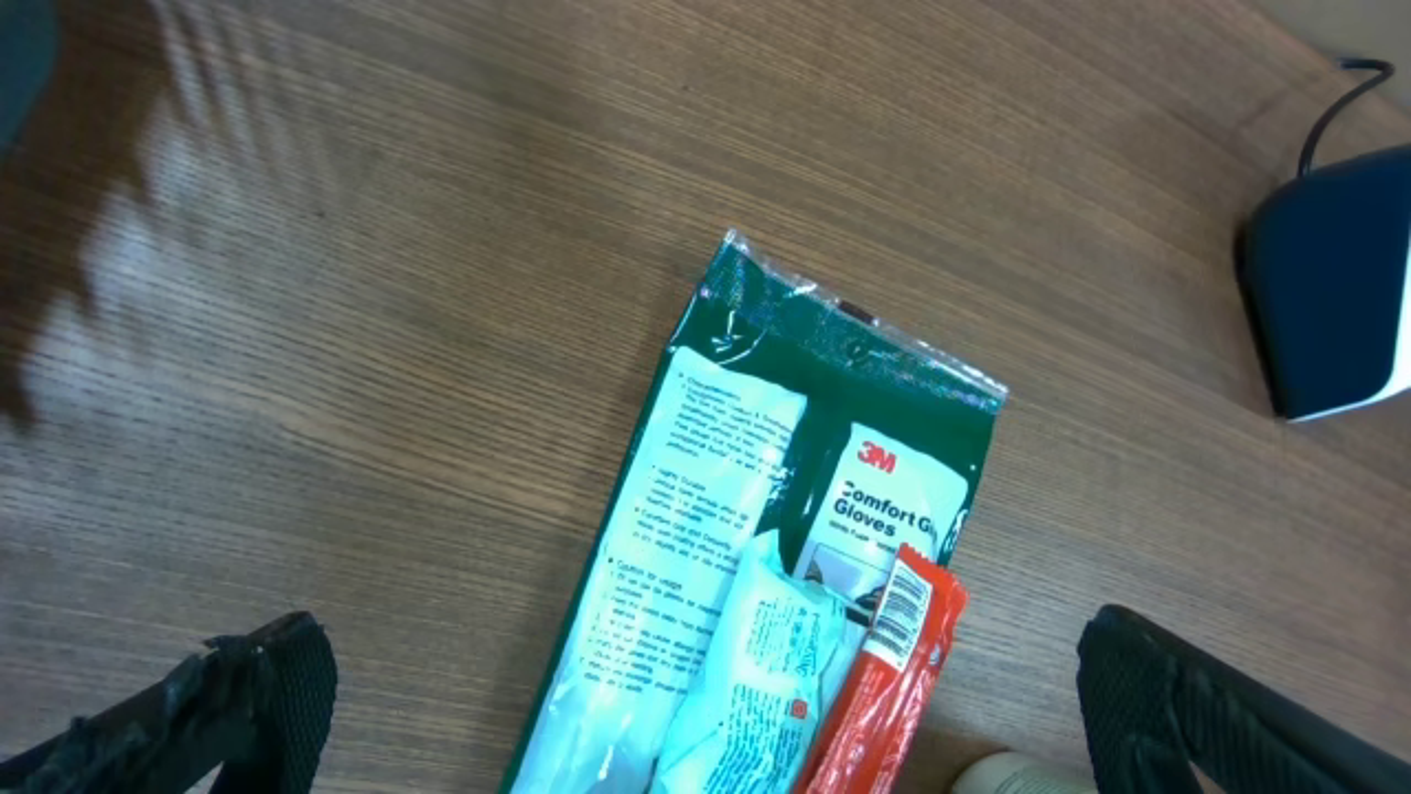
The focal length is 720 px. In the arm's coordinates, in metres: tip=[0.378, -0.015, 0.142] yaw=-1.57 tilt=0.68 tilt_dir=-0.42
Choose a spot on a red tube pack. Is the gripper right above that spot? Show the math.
Red tube pack: pixel (878, 706)
Where the gripper would land: (558, 566)
Offset right in the image ≈ 0.092 m
Offset up in the image ≈ -0.040 m
Image right, in the arm's axes = (cos(yaw), sin(yaw)) = (cos(-1.57), sin(-1.57)) = (0.001, -1.000)
Image up, in the arm's axes = (-sin(yaw), cos(yaw)) = (1.000, 0.001)
Move = offset right * image right + offset up * image up = 0.092 * (0.001, -1.000) + (-0.040) * (1.000, 0.001) = (-0.040, -0.092) m
New position = tip + move = (0.378, -0.015) + (-0.040, -0.092) = (0.338, -0.107) m
Length of the move = sqrt((-0.040)^2 + (-0.092)^2) = 0.100 m
Lined up (within 0.02 m)? 0.100 >= 0.02, so no
